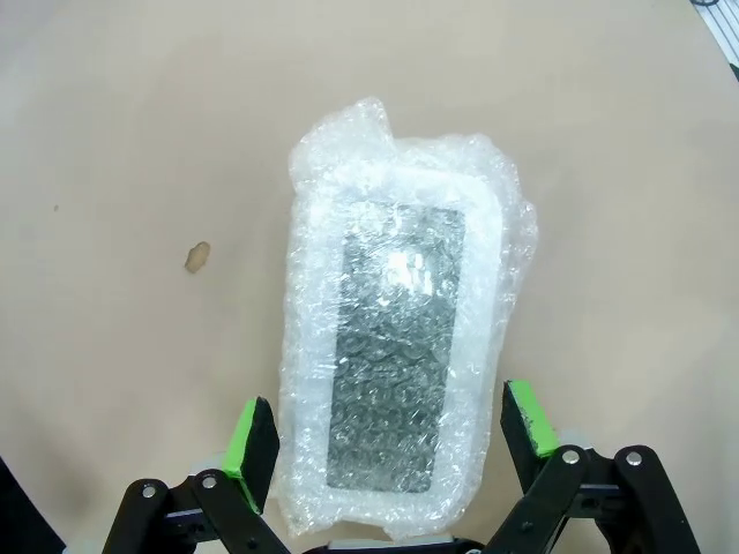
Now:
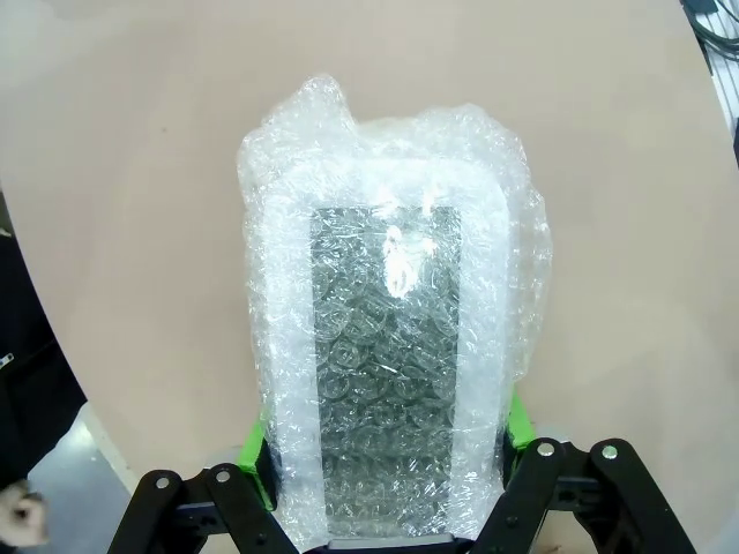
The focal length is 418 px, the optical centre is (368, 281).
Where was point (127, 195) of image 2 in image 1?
[30, 289]
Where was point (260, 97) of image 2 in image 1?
[148, 141]
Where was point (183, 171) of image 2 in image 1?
[78, 251]
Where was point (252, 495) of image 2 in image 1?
on the gripper
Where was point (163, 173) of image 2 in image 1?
[60, 257]
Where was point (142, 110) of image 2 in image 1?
[31, 186]
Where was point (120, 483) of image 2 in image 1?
out of view
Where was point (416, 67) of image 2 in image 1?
[332, 59]
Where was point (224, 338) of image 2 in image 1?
[164, 448]
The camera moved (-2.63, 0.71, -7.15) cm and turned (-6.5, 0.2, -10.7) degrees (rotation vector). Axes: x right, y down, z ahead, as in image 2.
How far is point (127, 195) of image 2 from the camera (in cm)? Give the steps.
Match in image 1: (30, 289)
Lens distortion: too large to triangulate
Estimated depth ≈ 26.0 cm
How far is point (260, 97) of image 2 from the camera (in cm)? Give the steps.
Match in image 1: (148, 141)
Lens distortion: too large to triangulate
Estimated depth ≈ 24.6 cm
